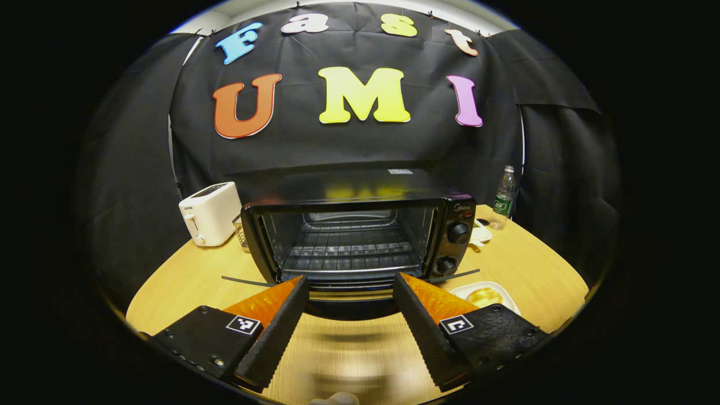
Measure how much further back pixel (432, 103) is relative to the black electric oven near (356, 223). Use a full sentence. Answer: The additional distance from the camera to pixel (432, 103), beyond the black electric oven near (356, 223), is 6.2 inches.
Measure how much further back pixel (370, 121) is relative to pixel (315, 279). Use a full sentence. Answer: The additional distance from the camera to pixel (370, 121), beyond pixel (315, 279), is 12.2 inches.
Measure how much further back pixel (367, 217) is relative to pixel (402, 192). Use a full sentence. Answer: The additional distance from the camera to pixel (367, 217), beyond pixel (402, 192), is 7.4 inches.
